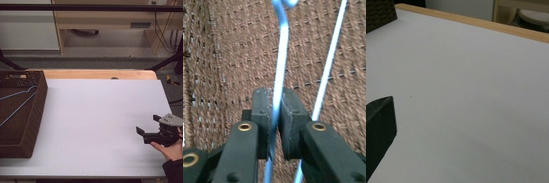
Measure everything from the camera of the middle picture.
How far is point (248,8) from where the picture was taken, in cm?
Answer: 21.9
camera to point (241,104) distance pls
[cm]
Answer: 19.8
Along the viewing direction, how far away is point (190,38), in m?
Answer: 0.164
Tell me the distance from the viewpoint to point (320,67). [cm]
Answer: 19.1
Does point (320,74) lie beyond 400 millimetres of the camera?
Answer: no
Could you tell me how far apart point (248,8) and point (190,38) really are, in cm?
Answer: 9.4
